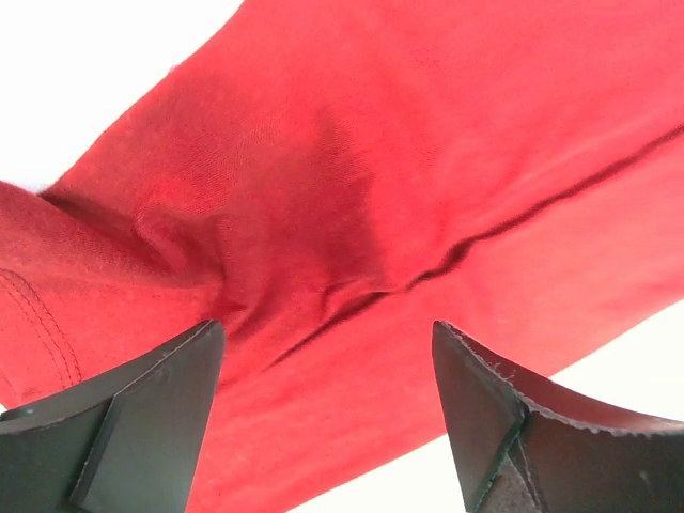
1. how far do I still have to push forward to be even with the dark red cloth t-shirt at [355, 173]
58 mm.
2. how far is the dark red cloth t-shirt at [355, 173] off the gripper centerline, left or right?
11 mm right.
